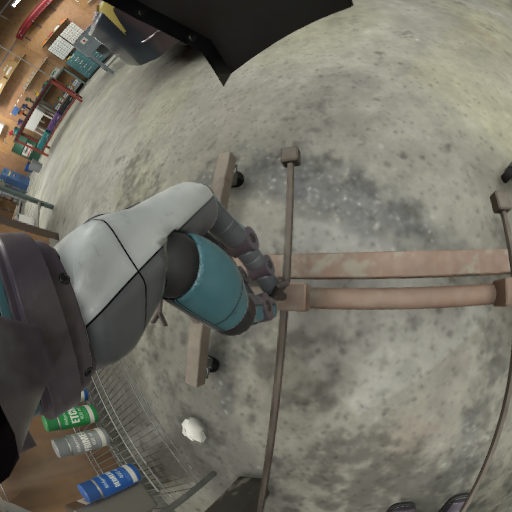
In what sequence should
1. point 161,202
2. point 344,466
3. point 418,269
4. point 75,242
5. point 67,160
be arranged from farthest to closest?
1. point 67,160
2. point 344,466
3. point 418,269
4. point 161,202
5. point 75,242

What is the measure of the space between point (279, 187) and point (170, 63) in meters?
1.64

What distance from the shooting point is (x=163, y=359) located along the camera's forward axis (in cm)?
73.6

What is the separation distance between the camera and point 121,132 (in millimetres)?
1290

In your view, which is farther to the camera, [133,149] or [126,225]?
[133,149]

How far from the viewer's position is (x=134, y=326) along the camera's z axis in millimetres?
72

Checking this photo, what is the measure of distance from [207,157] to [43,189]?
129.24 inches

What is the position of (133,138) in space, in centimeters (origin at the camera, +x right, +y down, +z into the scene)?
(-75.4, -72.3, 116.9)

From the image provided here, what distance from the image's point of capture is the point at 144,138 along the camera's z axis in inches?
43.41

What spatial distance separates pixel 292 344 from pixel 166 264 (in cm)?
55.3

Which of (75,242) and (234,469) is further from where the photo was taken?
(234,469)

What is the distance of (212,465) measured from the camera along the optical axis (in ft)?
1.88

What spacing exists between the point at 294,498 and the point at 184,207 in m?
0.87

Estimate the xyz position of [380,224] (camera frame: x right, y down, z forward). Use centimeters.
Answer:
(32.2, -8.1, 53.9)

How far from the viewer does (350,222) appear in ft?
1.88

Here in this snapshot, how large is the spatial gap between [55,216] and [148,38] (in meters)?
1.76

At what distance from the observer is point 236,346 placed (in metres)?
0.64

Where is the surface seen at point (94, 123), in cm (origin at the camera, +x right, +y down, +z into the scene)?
(-168.0, -137.8, 173.4)

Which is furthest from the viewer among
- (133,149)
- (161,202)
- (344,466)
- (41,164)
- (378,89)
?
(41,164)

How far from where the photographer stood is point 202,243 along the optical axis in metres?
0.10

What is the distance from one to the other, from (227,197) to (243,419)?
2.135ft

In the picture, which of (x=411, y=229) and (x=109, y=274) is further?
(x=411, y=229)

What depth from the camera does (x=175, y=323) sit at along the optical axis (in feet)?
2.43
